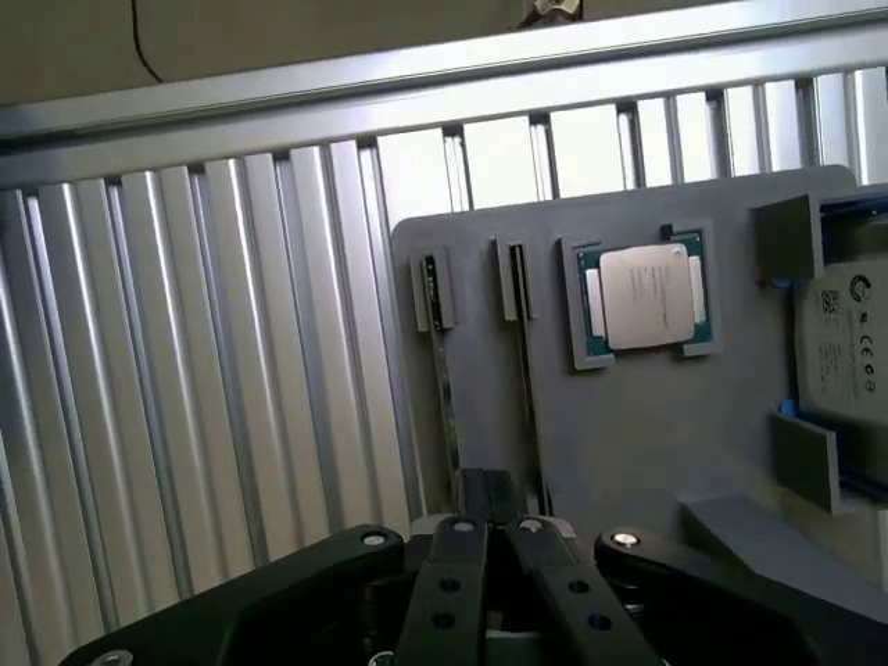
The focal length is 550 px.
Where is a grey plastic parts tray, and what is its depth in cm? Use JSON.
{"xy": [633, 433], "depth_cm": 24.9}
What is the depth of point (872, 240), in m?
0.19
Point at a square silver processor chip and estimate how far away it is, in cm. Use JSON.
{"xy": [645, 280], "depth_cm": 23.0}
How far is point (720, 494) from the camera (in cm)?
25.0
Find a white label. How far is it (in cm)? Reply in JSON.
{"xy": [842, 311], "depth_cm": 20.8}
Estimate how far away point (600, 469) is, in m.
0.25
